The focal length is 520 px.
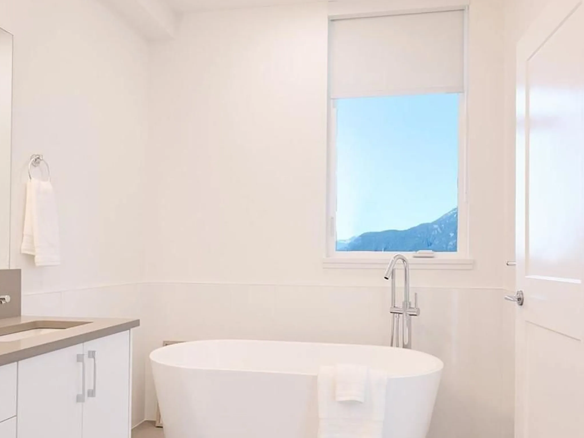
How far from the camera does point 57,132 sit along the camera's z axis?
108 inches

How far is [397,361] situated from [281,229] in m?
1.17

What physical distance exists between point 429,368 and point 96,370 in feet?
5.04

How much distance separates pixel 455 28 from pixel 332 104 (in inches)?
36.0

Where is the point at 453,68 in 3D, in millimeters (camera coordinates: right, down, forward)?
(1048, -965, 3401)

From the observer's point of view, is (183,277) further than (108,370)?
Yes

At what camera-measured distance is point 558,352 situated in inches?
72.5

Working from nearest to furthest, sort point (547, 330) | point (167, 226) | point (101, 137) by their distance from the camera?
point (547, 330) → point (101, 137) → point (167, 226)

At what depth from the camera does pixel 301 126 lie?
139 inches

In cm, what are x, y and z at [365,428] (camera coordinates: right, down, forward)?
(33, 92, 222)

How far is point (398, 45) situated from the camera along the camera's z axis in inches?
137

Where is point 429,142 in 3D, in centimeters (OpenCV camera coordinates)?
(92, -50, 348)

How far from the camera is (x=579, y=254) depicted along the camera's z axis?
170cm

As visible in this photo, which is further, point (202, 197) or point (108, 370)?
point (202, 197)

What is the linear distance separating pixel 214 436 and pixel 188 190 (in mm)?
1820

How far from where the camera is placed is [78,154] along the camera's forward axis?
2908 mm

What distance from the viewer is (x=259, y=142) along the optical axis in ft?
11.8

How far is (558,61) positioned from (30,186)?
7.58ft

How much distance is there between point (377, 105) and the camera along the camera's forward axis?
3.57m

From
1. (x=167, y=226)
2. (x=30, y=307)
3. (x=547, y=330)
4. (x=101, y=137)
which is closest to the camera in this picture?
(x=547, y=330)

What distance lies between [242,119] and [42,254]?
1.65 metres

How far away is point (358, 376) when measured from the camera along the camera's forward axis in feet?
7.27

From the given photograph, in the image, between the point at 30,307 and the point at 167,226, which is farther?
the point at 167,226
